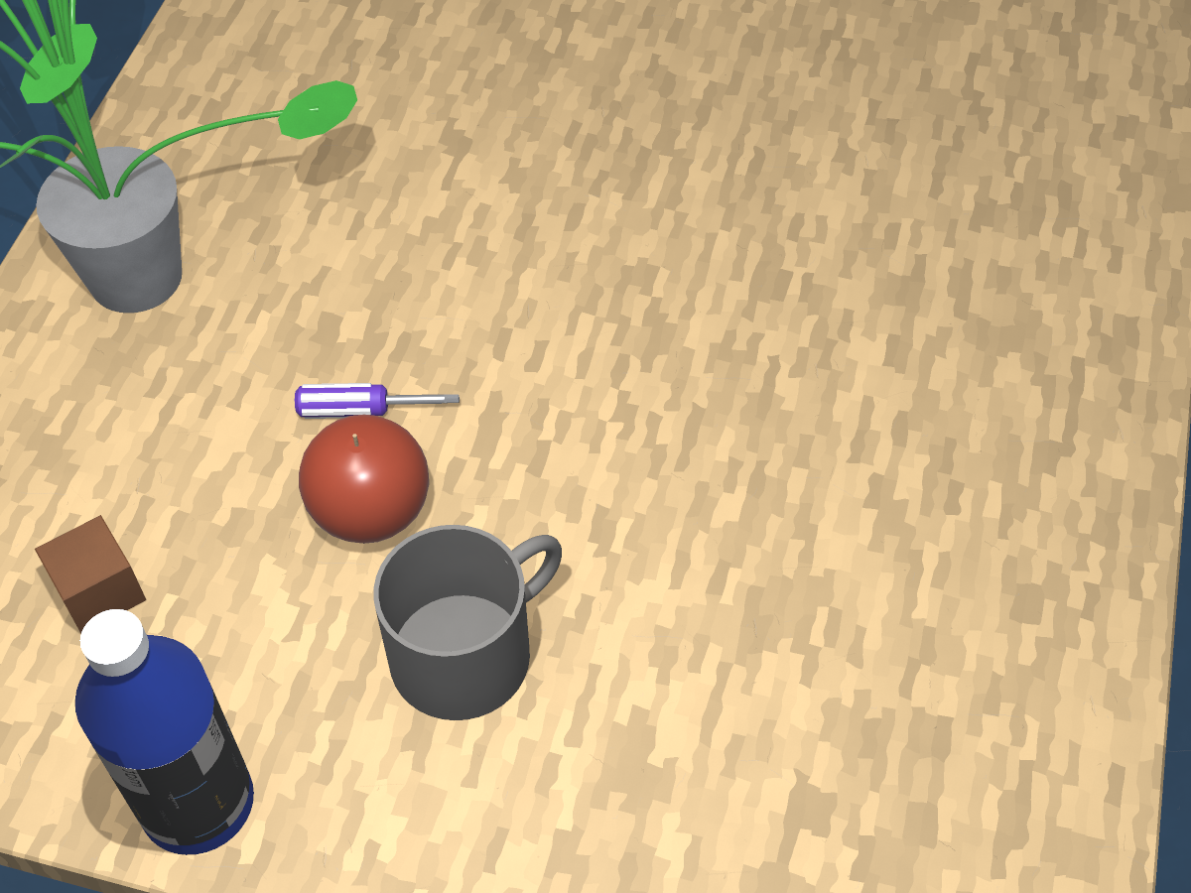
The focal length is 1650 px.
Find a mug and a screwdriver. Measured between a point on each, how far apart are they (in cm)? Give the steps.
Mug: pixel (456, 612), depth: about 102.8 cm
Screwdriver: pixel (354, 400), depth: about 110.2 cm
Difference in the image plane: about 15.4 cm
Depth difference = 110.2 - 102.8 = 7.4 cm
Straight-line distance = sqrt(difference in the image plane^2 + depth difference^2) = sqrt(15.4^2 + 7.4^2) = 17.1 cm
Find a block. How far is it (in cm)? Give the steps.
Position in the image: (90, 572)
Edge pixels: (58, 591), (124, 556)
Size in pixels = sqrt((124 - 58)^2 + (591 - 556)^2) = 75 px
Physical size: about 4.4 cm
Distance from the camera = focal length * physical size / size in pixels = 1650 * 4.4 / 75 = 96.8 cm
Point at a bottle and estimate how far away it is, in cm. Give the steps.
Position in the image: (162, 735)
Edge pixels: (101, 759), (218, 700)
Size in pixels = sqrt((218 - 101)^2 + (759 - 700)^2) = 131 px
Physical size: about 6.5 cm
Distance from the camera = focal length * physical size / size in pixels = 1650 * 6.5 / 131 = 81.9 cm
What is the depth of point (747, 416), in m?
1.118
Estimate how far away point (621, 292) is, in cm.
118.1
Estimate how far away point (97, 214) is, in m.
1.111
